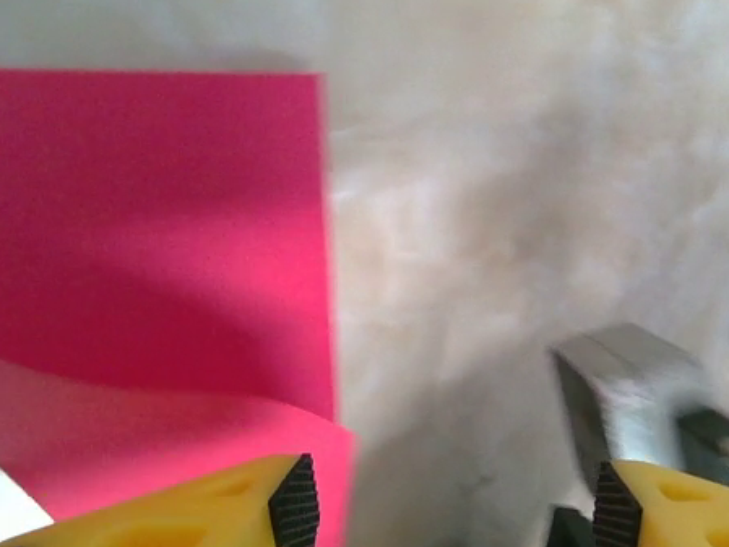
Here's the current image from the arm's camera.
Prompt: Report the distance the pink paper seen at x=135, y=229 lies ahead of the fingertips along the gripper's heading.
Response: 25 mm or so.

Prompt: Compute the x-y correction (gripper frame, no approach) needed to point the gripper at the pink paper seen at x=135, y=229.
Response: Shift 52 mm to the left and 30 mm up.

